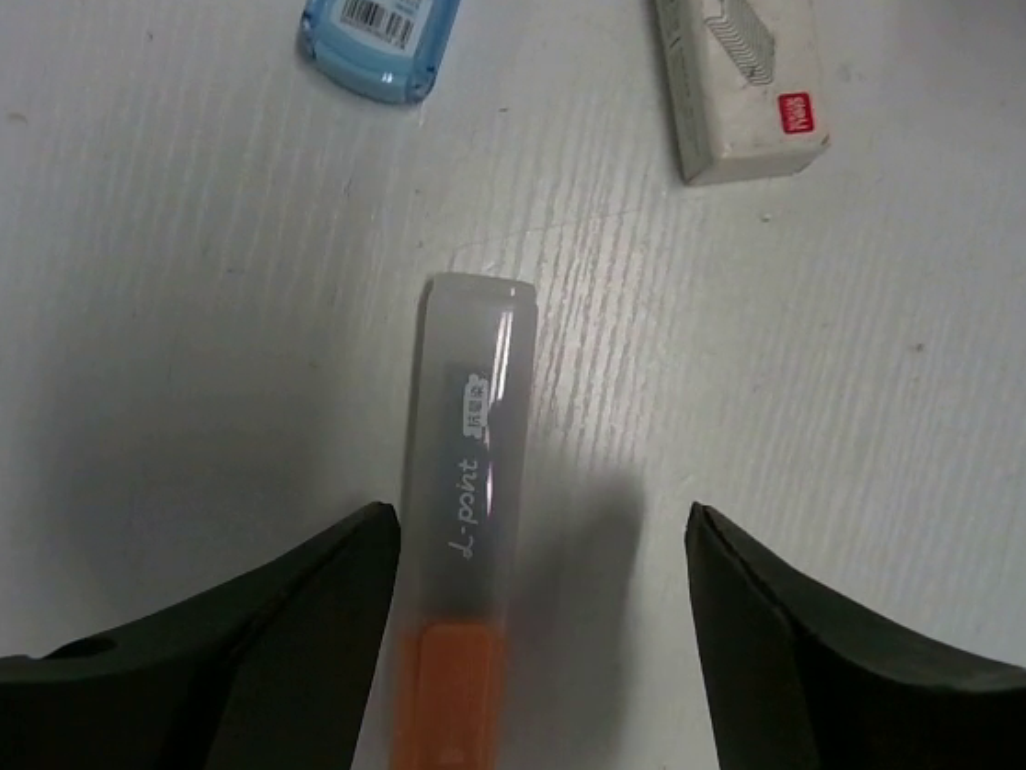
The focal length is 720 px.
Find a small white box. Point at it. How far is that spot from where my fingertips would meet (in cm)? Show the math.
Where the fingertips would meet: at (539, 523), depth ≈ 14.9 cm
Small white box: at (740, 46), depth ≈ 15.1 cm
Ahead = object depth − fingertip depth = 15.1 − 14.9 = 0.2 cm
Right of the fingertips ≈ 4.2 cm
Down from the fingertips ≈ -10.0 cm
Distance = √(ahead² + right² + down²) = √(0.2² + 4.2² + (-10.0)²) = 10.8 cm
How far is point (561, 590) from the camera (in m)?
0.171
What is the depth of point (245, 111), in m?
0.147
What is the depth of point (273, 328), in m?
0.152
